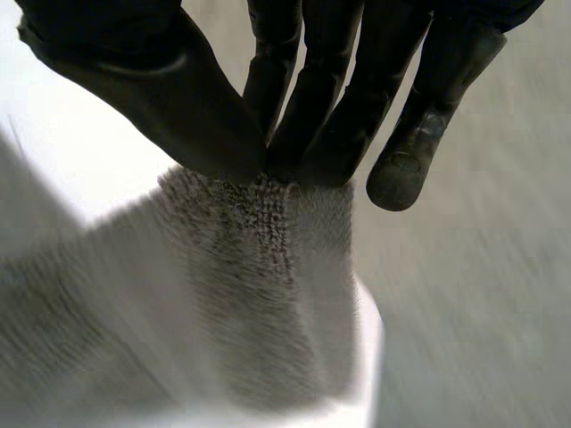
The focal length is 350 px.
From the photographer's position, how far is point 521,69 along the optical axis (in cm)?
43.2
